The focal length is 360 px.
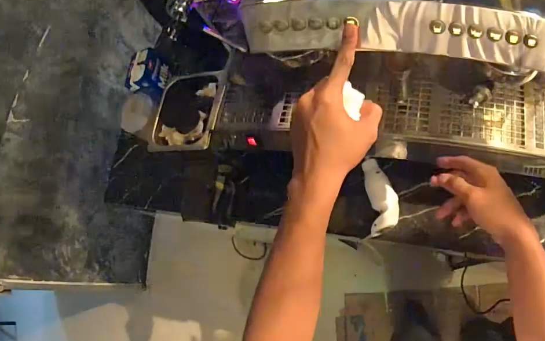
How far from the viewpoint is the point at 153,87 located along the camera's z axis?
2.654 ft

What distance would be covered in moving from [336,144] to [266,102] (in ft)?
1.004

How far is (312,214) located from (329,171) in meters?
0.048

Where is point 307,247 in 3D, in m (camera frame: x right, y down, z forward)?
(0.036, 0.079, 0.364)

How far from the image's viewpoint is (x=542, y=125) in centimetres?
46.3

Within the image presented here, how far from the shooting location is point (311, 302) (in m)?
0.376

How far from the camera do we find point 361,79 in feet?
1.938

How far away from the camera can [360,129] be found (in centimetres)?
37.9

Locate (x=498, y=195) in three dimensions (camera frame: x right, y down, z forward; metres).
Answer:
(0.257, 0.021, 0.352)

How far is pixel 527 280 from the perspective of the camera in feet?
1.037

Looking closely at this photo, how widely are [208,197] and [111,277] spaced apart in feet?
4.150

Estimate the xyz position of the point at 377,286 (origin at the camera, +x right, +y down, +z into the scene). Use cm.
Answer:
(44.2, 50.0, 142.8)

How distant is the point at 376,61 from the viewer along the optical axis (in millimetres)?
586

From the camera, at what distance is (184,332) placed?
162.6 cm

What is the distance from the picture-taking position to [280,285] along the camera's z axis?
0.362 m
